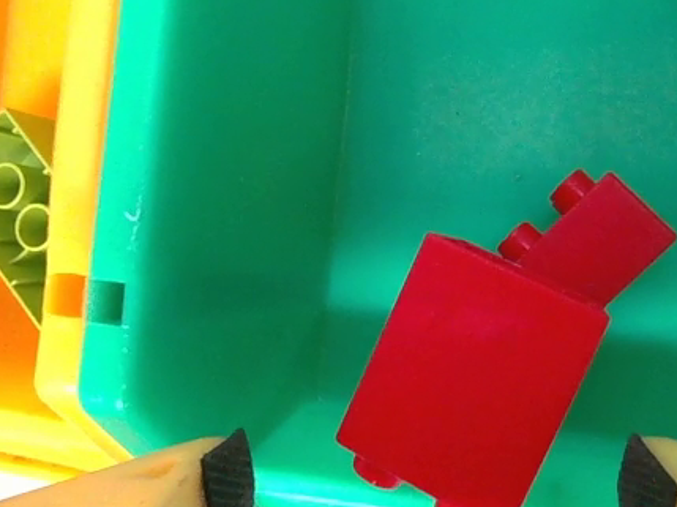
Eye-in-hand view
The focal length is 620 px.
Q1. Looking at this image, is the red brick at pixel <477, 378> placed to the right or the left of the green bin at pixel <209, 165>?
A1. right

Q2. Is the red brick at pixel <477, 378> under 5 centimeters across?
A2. Yep

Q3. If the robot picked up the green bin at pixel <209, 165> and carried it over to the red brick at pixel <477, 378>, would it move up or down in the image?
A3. down

